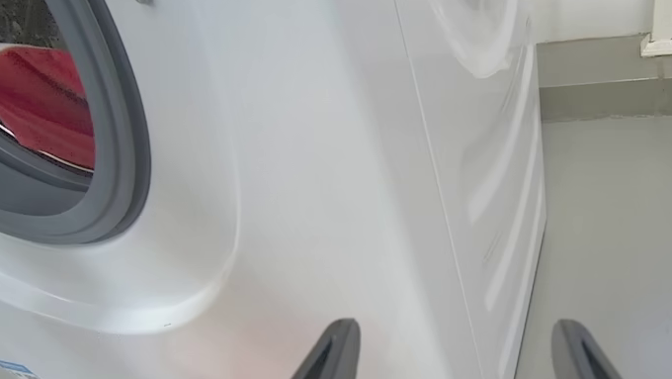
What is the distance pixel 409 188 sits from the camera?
25.5cm

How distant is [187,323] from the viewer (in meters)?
0.396

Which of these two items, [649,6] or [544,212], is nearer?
[544,212]

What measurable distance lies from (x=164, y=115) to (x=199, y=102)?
3.3 centimetres

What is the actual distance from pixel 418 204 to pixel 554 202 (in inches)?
24.34

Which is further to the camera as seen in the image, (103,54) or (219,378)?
(219,378)

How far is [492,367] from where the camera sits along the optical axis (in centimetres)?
42.1

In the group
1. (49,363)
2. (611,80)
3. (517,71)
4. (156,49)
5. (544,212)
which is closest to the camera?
(156,49)

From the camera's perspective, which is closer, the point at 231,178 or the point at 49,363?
the point at 231,178

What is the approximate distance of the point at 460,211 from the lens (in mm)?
331

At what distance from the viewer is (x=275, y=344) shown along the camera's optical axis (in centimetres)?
36.9

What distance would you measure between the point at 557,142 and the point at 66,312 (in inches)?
33.96

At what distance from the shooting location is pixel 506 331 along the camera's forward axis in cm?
47.1

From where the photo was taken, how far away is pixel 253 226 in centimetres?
29.5

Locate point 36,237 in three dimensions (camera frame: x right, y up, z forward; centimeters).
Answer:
(-24.4, -4.3, 45.0)

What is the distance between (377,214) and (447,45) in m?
0.125

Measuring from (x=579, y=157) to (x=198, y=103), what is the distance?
80.1 cm

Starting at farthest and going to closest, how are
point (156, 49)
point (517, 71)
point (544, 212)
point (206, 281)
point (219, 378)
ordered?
1. point (544, 212)
2. point (517, 71)
3. point (219, 378)
4. point (206, 281)
5. point (156, 49)

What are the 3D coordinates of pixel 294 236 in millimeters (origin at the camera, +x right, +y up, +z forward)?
(-24, -27, 288)

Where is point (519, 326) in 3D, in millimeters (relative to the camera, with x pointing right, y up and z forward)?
(220, -162, 548)

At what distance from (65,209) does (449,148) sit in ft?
0.994

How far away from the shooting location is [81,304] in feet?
1.589

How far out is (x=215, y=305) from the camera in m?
0.365
